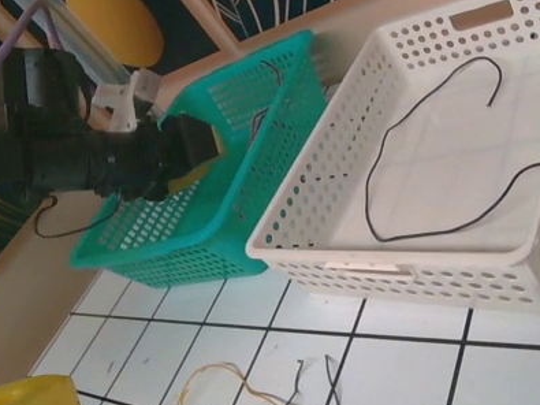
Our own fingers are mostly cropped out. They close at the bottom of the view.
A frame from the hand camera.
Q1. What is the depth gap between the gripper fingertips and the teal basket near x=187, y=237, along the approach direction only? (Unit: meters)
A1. 0.372

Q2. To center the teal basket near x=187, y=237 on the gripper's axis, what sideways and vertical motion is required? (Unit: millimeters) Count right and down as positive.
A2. (-118, 185)

